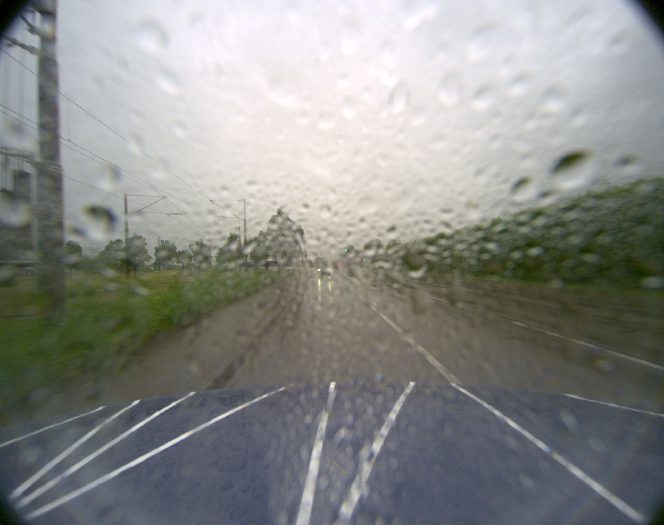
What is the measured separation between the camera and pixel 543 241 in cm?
1131

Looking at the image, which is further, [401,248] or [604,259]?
[401,248]

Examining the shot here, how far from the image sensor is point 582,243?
9524mm

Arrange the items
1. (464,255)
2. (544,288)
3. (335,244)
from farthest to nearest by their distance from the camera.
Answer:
1. (335,244)
2. (464,255)
3. (544,288)

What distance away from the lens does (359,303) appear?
9.29 m

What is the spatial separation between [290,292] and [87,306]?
311 inches

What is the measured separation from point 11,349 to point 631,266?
1573cm

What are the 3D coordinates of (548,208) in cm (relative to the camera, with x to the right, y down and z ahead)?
(1037, -257, 1120)

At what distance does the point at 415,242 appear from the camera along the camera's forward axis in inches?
1110

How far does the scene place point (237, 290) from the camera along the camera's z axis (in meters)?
9.40

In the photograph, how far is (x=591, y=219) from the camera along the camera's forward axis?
9.33m

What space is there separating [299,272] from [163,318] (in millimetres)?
26949

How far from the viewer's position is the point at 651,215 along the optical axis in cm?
757

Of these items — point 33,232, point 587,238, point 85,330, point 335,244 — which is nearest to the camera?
point 33,232

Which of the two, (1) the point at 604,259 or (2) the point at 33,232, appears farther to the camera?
(1) the point at 604,259

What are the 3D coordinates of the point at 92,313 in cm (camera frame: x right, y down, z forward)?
(-528, 113, 519)

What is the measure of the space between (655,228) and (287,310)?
12.4 meters

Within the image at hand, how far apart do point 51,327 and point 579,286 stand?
16682 mm

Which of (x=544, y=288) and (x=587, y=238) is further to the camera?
(x=544, y=288)

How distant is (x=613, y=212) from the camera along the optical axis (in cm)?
852

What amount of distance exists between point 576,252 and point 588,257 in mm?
459

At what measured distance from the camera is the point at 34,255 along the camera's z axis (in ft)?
13.4

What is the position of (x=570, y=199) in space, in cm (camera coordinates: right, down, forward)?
(1025, -272, 1005)
